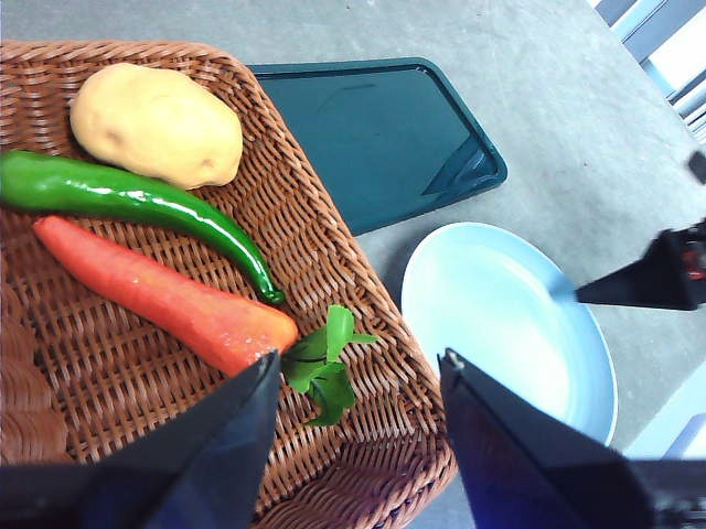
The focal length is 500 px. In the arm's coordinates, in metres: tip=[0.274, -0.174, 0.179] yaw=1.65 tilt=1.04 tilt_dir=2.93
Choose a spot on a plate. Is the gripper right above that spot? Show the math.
Plate: at (502, 320)
Going straight down, the gripper lands at: (223, 486)
Error right in the picture ~ 0.203 m
Error up in the picture ~ 0.140 m
Picture right, in the arm's axes = (cos(yaw), sin(yaw)) = (cos(1.65), sin(1.65)) = (-0.079, 0.997)
Picture up, in the arm's axes = (-sin(yaw), cos(yaw)) = (-0.997, -0.079)
Move = error right * picture right + error up * picture up = 0.203 * (-0.079, 0.997) + 0.140 * (-0.997, -0.079) = (-0.156, 0.191) m
Target = tip + move = (0.274, -0.174) + (-0.156, 0.191) = (0.118, 0.017) m
Length of the move = sqrt((-0.156)**2 + 0.191**2) = 0.247 m
Lined up (within 0.02 m)? 0.247 >= 0.02, so no
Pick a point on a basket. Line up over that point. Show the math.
Basket: at (364, 287)
Going straight down, the gripper lands at: (223, 486)
Error right in the picture ~ 0.051 m
Error up in the picture ~ 0.096 m
Picture right, in the arm's axes = (cos(yaw), sin(yaw)) = (cos(1.65), sin(1.65)) = (-0.079, 0.997)
Picture up, in the arm's axes = (-sin(yaw), cos(yaw)) = (-0.997, -0.079)
Move = error right * picture right + error up * picture up = 0.051 * (-0.079, 0.997) + 0.096 * (-0.997, -0.079) = (-0.100, 0.043) m
Target = tip + move = (0.274, -0.174) + (-0.100, 0.043) = (0.174, -0.131) m
Length of the move = sqrt((-0.100)**2 + 0.043**2) = 0.109 m
Lined up already (within 0.02 m)? 0.109 >= 0.02, so no
